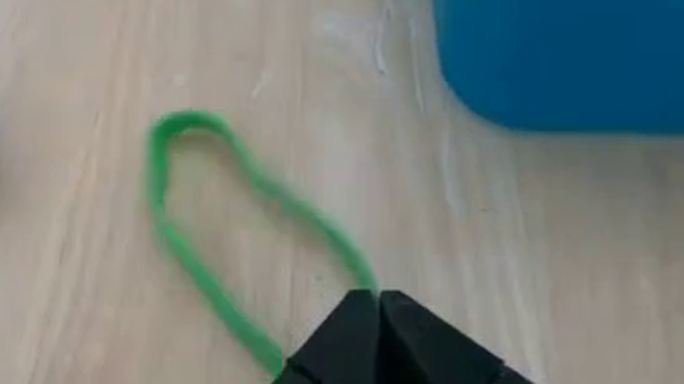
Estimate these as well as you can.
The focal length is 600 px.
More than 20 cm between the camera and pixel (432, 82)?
no

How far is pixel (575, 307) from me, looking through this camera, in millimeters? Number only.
115

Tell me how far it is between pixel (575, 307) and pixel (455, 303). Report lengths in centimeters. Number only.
2.3

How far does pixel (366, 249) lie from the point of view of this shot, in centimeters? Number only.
12.0

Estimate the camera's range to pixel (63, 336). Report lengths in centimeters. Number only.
10.9

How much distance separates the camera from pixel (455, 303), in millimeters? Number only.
115

